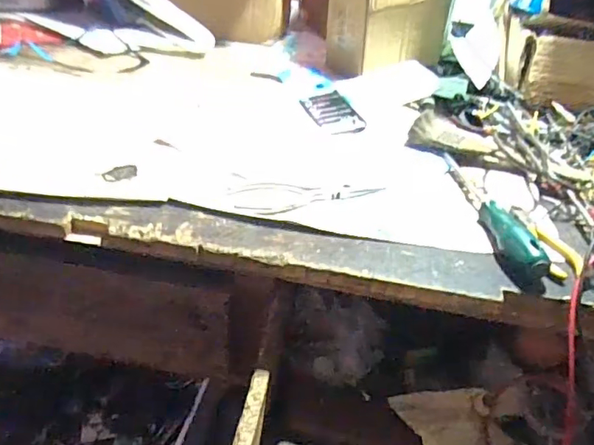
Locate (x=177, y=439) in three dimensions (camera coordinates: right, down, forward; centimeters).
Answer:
(-18.2, 32.9, 81.4)

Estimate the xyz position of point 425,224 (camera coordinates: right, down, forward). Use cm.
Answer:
(11.8, 0.2, 49.1)

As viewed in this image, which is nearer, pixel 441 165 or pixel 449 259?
pixel 449 259

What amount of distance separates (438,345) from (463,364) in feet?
0.097

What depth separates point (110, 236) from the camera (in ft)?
1.496

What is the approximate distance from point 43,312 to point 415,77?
2.216 feet

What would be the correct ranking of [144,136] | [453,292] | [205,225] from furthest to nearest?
[144,136] → [205,225] → [453,292]

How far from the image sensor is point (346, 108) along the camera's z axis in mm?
660

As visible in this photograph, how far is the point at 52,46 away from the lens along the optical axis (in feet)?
2.494

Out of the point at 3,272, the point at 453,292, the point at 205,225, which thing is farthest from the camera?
the point at 3,272

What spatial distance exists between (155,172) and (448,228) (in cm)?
28.4

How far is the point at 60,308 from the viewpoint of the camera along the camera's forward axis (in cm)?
85.3

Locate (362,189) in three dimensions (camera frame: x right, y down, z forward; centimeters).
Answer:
(6.5, -3.2, 52.8)

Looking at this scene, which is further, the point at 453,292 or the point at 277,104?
the point at 277,104

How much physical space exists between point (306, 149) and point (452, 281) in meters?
0.224

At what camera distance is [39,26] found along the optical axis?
839mm

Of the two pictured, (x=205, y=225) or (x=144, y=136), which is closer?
(x=205, y=225)

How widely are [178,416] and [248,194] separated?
1.547 ft

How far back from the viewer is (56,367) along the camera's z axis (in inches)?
33.98

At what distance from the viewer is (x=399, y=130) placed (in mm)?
629

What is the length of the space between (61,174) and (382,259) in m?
0.311

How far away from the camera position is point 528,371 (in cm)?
51.8

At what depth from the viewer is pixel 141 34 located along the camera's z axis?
78.3 cm
